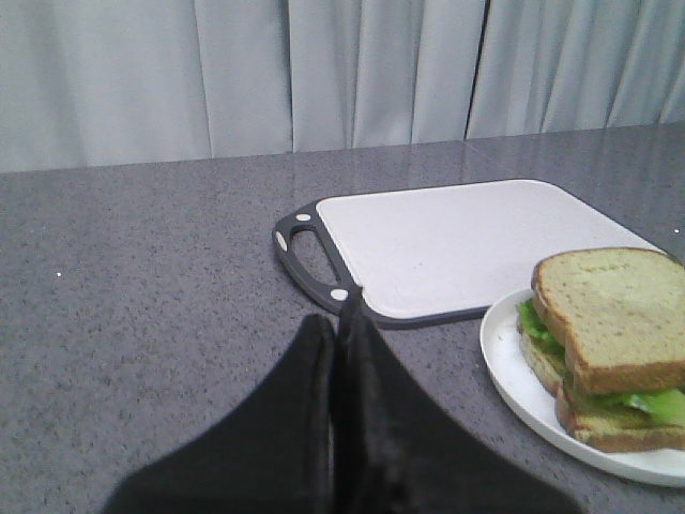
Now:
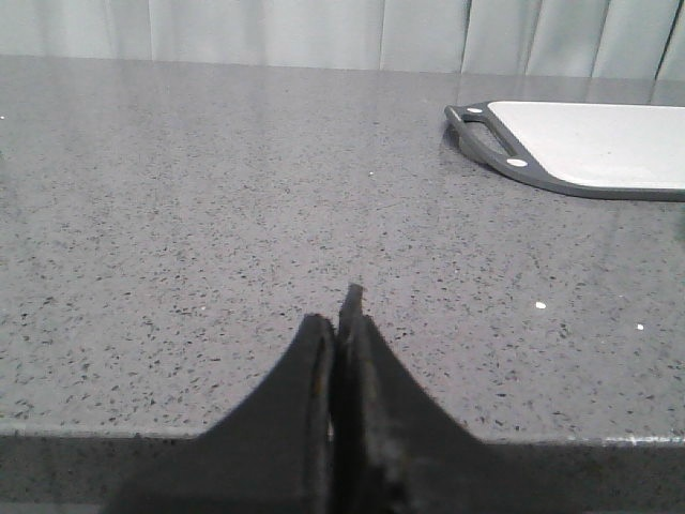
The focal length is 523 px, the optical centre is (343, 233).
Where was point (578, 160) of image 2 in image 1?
[394, 279]
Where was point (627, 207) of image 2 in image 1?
[435, 335]
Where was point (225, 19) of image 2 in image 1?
[31, 126]
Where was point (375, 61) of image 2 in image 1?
[206, 150]
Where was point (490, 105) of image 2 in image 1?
[318, 206]
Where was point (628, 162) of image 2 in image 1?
[436, 274]
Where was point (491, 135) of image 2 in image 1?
[320, 249]
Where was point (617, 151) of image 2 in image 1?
[427, 259]
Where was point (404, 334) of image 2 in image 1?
out of view
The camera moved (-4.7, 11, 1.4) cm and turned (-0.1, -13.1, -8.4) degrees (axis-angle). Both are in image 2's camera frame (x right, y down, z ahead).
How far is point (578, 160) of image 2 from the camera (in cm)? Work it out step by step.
In image 1: (394, 279)
Lens distortion: small
With the camera's turn undone = (394, 279) rotated by (0.1, 13.1, 8.4) degrees = (511, 297)
Parallax in y = 297 − 160 = 137 px
Pixels from centre = 297 − 233 = 64 px
Depth = (focal length × move down − pixels from centre × move ahead) ÷ parallax = (523 × 11 − 64 × 1.4) ÷ 137 = (5753 − 89.6) ÷ 137 = 5663.4 ÷ 137 = 41.3 cm
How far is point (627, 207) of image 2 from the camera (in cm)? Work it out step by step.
In image 1: (435, 335)
Lens distortion: small
With the camera's turn undone = (435, 335) rotated by (0.1, 13.1, 8.4) degrees = (548, 363)
Parallax in y = 363 − 207 = 156 px
Pixels from centre = 363 − 233 = 130 px
Depth = (focal length × move down − pixels from centre × move ahead) ÷ parallax = (523 × 11 − 130 × 1.4) ÷ 156 = (5753 − 182) ÷ 156 = 5571 ÷ 156 = 35.7 cm
